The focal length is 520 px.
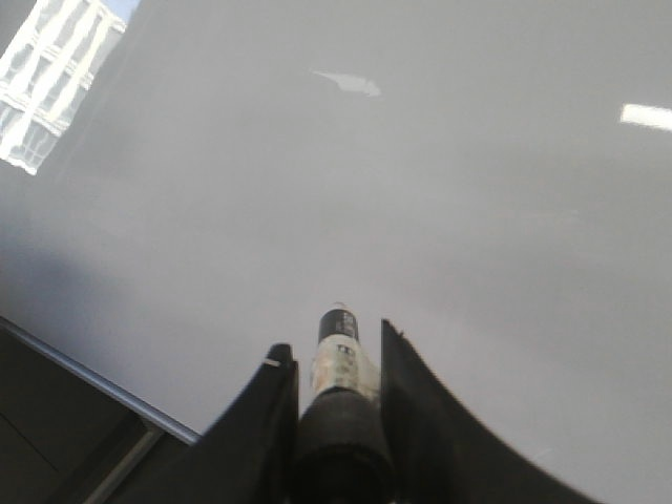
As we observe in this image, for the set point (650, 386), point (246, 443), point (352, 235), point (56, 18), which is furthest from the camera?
point (56, 18)

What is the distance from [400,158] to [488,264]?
9.8 cm

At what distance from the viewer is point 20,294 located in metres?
0.664

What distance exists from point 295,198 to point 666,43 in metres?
0.268

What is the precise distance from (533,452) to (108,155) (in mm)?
475

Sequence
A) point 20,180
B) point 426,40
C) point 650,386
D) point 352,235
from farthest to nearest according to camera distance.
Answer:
point 20,180 → point 352,235 → point 426,40 → point 650,386

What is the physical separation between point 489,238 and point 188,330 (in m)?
0.313

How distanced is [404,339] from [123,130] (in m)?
0.489

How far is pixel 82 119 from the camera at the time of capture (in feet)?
1.819

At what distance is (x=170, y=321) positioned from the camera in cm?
52.8

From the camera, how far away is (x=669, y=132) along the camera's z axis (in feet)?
0.959

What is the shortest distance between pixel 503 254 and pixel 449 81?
0.122 meters

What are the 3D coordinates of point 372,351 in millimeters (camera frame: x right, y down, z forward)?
(31, 88, 411)

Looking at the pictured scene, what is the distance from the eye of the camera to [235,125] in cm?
45.2

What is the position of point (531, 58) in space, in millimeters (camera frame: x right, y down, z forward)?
(124, -113, 324)

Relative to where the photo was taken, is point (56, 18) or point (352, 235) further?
point (56, 18)

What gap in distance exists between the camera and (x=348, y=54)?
0.389m

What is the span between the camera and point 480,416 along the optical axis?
370 mm

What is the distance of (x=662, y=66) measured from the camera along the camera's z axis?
0.953 ft

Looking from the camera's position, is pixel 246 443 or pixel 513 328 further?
pixel 513 328

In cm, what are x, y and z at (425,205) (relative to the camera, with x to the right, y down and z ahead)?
(6.7, -2.5, 37.2)

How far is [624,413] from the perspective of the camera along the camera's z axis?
0.321 meters

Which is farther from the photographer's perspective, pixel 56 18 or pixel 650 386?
pixel 56 18
